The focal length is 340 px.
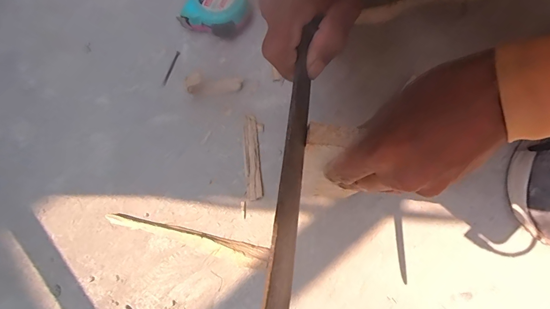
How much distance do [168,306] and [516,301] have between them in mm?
412

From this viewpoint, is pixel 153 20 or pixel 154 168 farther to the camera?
pixel 153 20

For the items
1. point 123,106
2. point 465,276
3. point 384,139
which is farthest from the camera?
point 123,106

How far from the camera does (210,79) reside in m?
0.453

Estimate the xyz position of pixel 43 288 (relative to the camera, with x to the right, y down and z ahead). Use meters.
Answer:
(-0.284, 0.164, 0.414)

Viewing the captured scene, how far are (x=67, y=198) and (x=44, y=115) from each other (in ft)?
0.387

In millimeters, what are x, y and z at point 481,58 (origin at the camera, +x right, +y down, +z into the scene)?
(122, -57, 200)

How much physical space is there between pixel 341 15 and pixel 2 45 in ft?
1.642

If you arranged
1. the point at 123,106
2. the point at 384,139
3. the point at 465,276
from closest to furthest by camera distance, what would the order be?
the point at 384,139 → the point at 465,276 → the point at 123,106

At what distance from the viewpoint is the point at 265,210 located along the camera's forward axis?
1.373 ft

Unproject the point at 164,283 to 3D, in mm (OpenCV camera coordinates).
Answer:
(-135, 156, 410)

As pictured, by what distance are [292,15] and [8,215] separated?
44.4 cm

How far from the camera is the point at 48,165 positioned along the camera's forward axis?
436 mm

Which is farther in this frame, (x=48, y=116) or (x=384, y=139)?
(x=48, y=116)

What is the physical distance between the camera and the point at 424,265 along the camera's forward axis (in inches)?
15.99

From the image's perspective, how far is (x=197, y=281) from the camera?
1.337 ft

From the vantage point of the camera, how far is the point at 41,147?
1.444 feet

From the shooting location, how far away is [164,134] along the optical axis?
443 millimetres

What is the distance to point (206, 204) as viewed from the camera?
422 mm

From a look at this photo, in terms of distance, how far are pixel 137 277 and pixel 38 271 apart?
126mm

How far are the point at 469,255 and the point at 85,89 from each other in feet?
1.765

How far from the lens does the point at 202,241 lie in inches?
15.65

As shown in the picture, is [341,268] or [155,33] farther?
[155,33]
